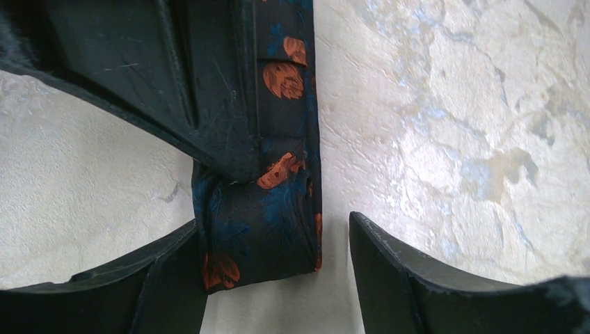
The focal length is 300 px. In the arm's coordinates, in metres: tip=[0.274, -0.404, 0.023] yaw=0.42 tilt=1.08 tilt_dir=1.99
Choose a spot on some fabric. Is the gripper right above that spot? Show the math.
Fabric: pixel (259, 216)
Spot straight below the gripper: (284, 217)
Gap right in the image ≈ -0.009 m
Gap up in the image ≈ -0.001 m
Image right, in the arm's axes = (cos(yaw), sin(yaw)) = (cos(0.42), sin(0.42)) = (0.913, 0.408)
Image up, in the arm's axes = (-sin(yaw), cos(yaw)) = (-0.408, 0.913)
Move = gap right × image right + gap up × image up = -0.009 × (0.913, 0.408) + (-0.001) × (-0.408, 0.913) = (-0.008, -0.005) m
New position = tip + move = (0.274, -0.404) + (-0.008, -0.005) = (0.266, -0.409) m
Length of the move = √((-0.008)² + (-0.005)²) = 0.009 m
Lined up (within 0.02 m)? 0.009 < 0.02, so yes
